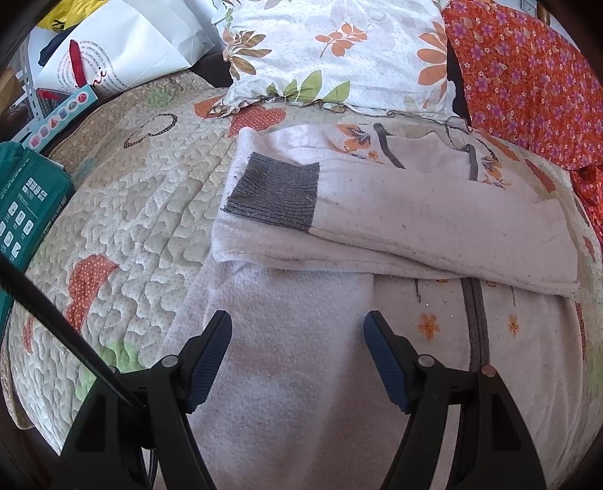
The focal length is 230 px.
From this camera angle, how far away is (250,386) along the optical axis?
12.2 cm

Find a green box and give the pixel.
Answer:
[26,211]

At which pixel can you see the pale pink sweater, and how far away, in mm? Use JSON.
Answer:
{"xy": [414, 226], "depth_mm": 170}

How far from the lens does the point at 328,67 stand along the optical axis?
0.897ft

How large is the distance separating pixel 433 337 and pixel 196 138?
359mm

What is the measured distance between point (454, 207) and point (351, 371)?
0.17 metres

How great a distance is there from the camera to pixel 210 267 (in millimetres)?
175

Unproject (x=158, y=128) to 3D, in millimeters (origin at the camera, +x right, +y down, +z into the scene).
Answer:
(-246, -220, 311)

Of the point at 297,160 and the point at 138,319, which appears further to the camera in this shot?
the point at 297,160

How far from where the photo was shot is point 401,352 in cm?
8.0

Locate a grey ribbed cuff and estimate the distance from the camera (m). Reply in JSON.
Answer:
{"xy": [274, 192], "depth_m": 0.190}

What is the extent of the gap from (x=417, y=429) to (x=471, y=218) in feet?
0.65

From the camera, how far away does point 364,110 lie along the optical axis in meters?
0.31

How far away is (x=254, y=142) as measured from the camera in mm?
223

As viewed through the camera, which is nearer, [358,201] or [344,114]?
[358,201]

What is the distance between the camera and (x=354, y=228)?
0.551ft

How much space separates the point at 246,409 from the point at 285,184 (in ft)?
0.58

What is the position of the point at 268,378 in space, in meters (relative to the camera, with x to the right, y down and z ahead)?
(-0.018, 0.077, 0.126)

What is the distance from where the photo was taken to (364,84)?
0.28 metres

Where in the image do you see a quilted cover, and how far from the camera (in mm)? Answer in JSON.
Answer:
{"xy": [150, 211], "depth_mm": 200}
